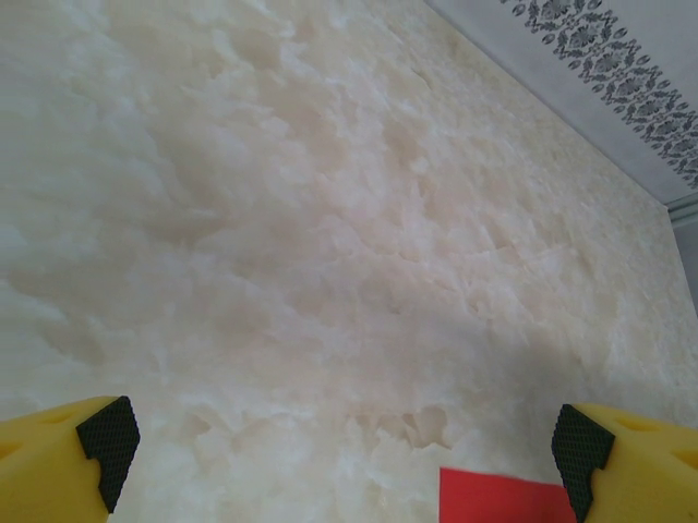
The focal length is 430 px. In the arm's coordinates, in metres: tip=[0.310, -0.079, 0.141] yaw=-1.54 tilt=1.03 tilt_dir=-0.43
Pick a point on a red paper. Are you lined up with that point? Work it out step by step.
Red paper: at (471, 498)
Where the gripper would land if lowered vertically: (169, 437)
Offset right in the image ≈ 0.198 m
Offset up in the image ≈ -0.032 m
Image right, in the arm's axes = (cos(yaw), sin(yaw)) = (cos(-1.54), sin(-1.54)) = (0.031, -1.000)
Image up, in the arm's axes = (-sin(yaw), cos(yaw)) = (1.000, 0.031)
Move = offset right × image right + offset up × image up = 0.198 × (0.031, -1.000) + (-0.032) × (1.000, 0.031) = (-0.026, -0.199) m
New position = tip + move = (0.310, -0.079) + (-0.026, -0.199) = (0.284, -0.278) m
Distance to move = √((-0.026)² + (-0.199)²) = 0.201 m
Lined up (within 0.02 m)? 0.201 ≥ 0.02, so no
